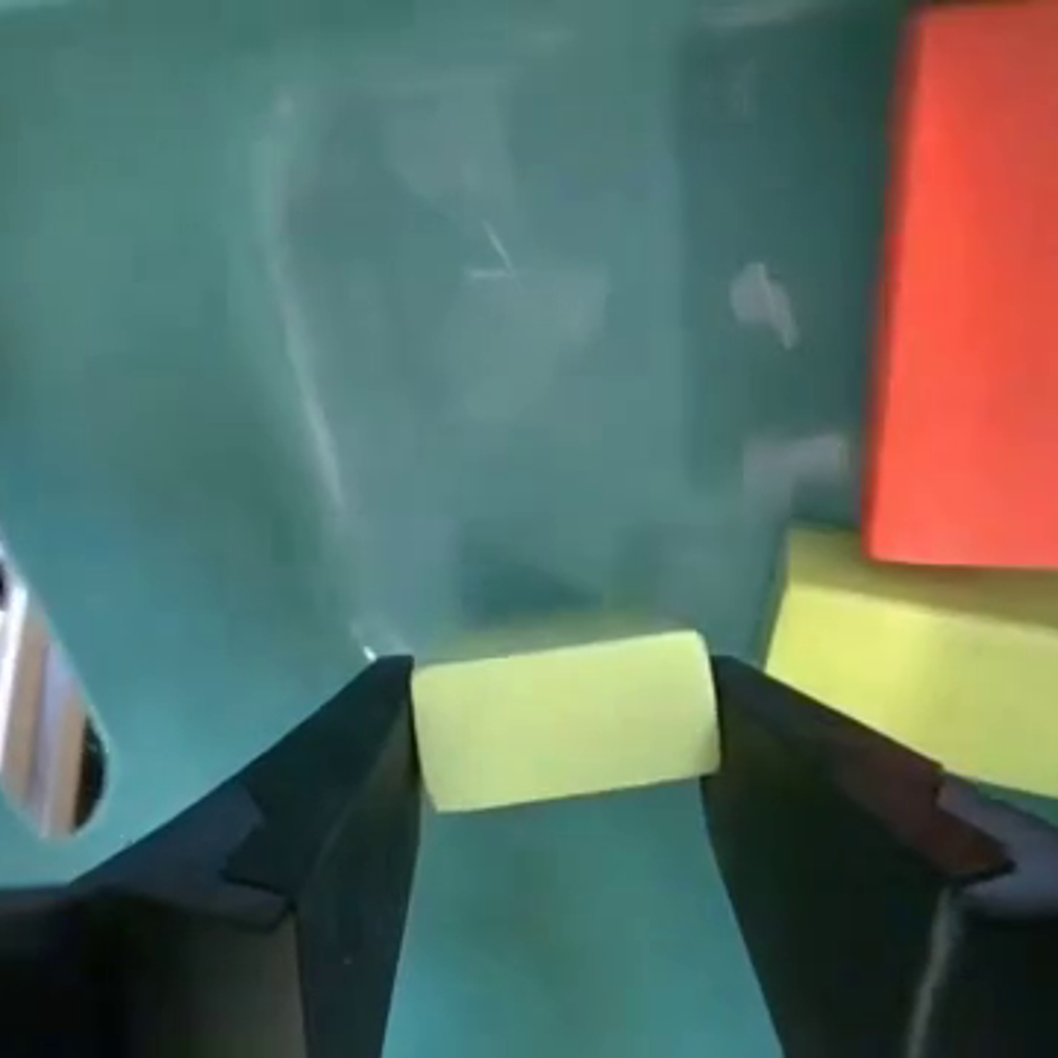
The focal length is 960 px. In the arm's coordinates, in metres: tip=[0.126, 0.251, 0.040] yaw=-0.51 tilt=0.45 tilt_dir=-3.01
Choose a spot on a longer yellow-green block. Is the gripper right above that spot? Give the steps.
Longer yellow-green block: at (1035, 692)
Spot straight below the gripper: (574, 693)
Gap right in the picture ≈ 0.053 m
Gap up in the picture ≈ -0.011 m
Picture right, in the arm's axes = (cos(yaw), sin(yaw)) = (cos(-0.51), sin(-0.51)) = (0.873, -0.488)
Picture up, in the arm's axes = (-sin(yaw), cos(yaw)) = (0.488, 0.873)
Move = gap right · picture right + gap up · picture up = 0.053 · (0.873, -0.488) + (-0.011) · (0.488, 0.873) = (0.041, -0.035) m
New position = tip + move = (0.126, 0.251) + (0.041, -0.035) = (0.167, 0.216) m
Distance to move = √(0.041² + (-0.035)²) = 0.054 m
Lined up (within 0.02 m)? 0.054 ≥ 0.02, so no
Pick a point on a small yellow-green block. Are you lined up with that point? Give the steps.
Small yellow-green block: at (565, 715)
Spot straight below the gripper: (574, 693)
Gap right in the picture ≈ 0.002 m
Gap up in the picture ≈ 0.009 m (measured parallel to the ground, though from here the point appears below the landing spot)
Picture right, in the arm's axes = (cos(yaw), sin(yaw)) = (cos(-0.51), sin(-0.51)) = (0.873, -0.488)
Picture up, in the arm's axes = (-sin(yaw), cos(yaw)) = (0.488, 0.873)
Move = gap right · picture right + gap up · picture up = 0.002 · (0.873, -0.488) + 0.009 · (0.488, 0.873) = (0.006, 0.007) m
New position = tip + move = (0.126, 0.251) + (0.006, 0.007) = (0.132, 0.258) m
Distance to move = √(0.006² + 0.007²) = 0.009 m
Lined up (within 0.02 m)? 0.009 < 0.02, so yes
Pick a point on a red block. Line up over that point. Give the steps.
Red block: at (1050, 280)
Spot straight below the gripper: (574, 693)
Gap right in the picture ≈ 0.037 m
Gap up in the picture ≈ 0.044 m
Picture right, in the arm's axes = (cos(yaw), sin(yaw)) = (cos(-0.51), sin(-0.51)) = (0.873, -0.488)
Picture up, in the arm's axes = (-sin(yaw), cos(yaw)) = (0.488, 0.873)
Move = gap right · picture right + gap up · picture up = 0.037 · (0.873, -0.488) + 0.044 · (0.488, 0.873) = (0.054, 0.020) m
New position = tip + move = (0.126, 0.251) + (0.054, 0.020) = (0.180, 0.271) m
Distance to move = √(0.054² + 0.020²) = 0.058 m
Lined up before the move (within 0.02 m)? 0.058 ≥ 0.02, so no
